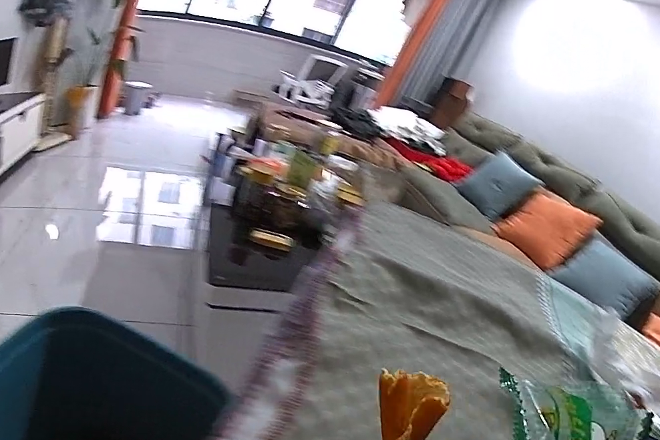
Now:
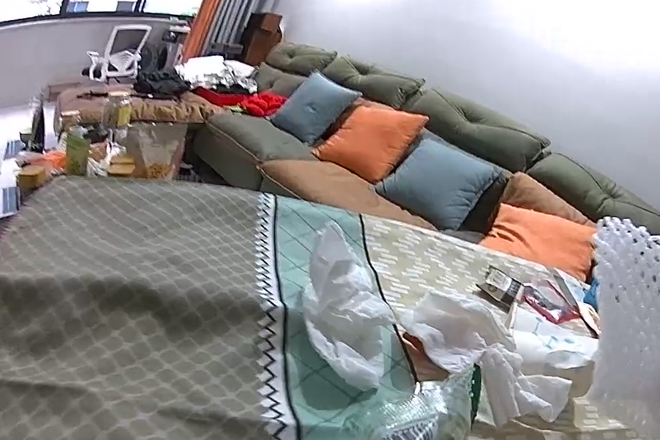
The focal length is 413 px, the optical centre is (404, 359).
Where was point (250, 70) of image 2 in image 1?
[439, 133]
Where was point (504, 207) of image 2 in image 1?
[655, 318]
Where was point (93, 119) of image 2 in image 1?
[300, 140]
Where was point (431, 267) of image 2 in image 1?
[635, 354]
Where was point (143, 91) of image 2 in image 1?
[340, 126]
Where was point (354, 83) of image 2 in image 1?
[536, 169]
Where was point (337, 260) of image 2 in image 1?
[609, 334]
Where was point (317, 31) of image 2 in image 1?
[502, 109]
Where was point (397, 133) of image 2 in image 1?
[571, 228]
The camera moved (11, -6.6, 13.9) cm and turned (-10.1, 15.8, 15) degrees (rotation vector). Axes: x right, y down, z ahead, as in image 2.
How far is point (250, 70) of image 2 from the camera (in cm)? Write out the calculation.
Match in image 1: (439, 133)
Lens distortion: too large to triangulate
Estimated depth ≈ 216.1 cm
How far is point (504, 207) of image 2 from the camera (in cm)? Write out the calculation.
Match in image 1: (655, 318)
Lens distortion: too large to triangulate
Estimated depth ≈ 143.9 cm
